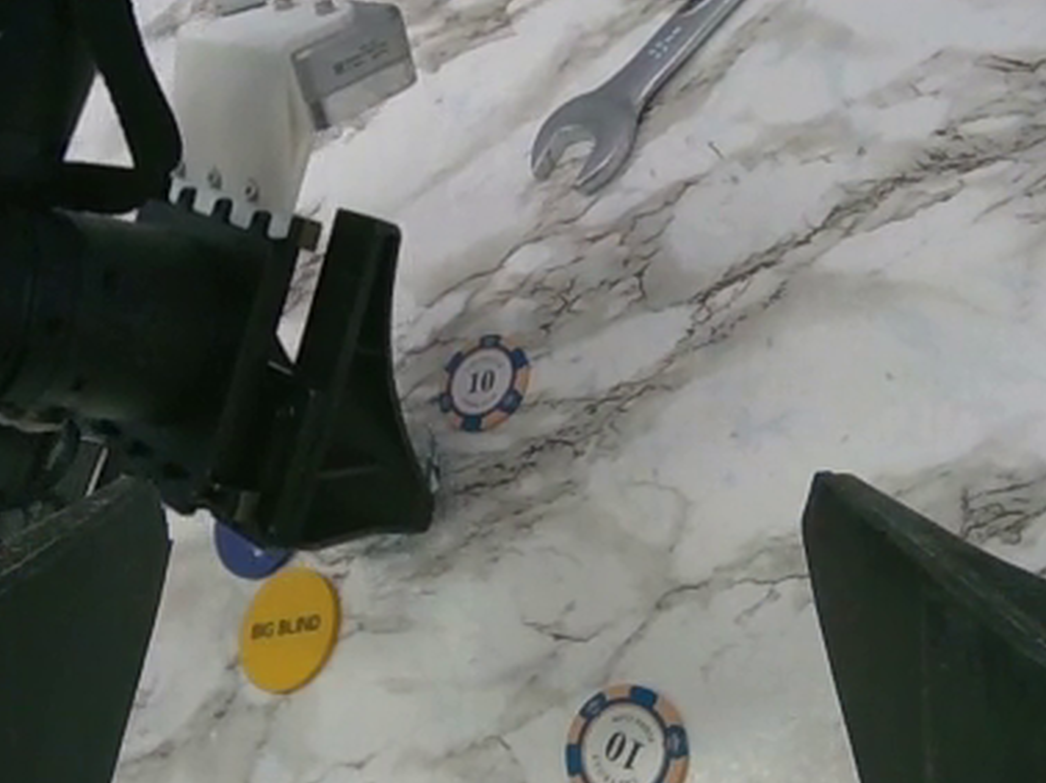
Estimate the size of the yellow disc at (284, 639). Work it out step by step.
Real span ≈ 4.8 cm
Opposite edges: (261, 687), (318, 573)
Apparent span = √((318 − 261)² + (687 − 573)²) = 127 px
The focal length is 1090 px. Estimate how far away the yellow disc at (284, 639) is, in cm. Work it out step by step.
Depth = focal length × real span / apparent span = 1090 × 4.8 / 127 = 41.2 cm
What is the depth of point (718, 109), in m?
0.42
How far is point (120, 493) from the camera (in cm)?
13.9
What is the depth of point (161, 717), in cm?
43.7
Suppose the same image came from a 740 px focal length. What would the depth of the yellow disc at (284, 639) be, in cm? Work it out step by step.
Depth = focal length × real span / apparent span = 740 × 4.8 / 127 = 28.0 cm
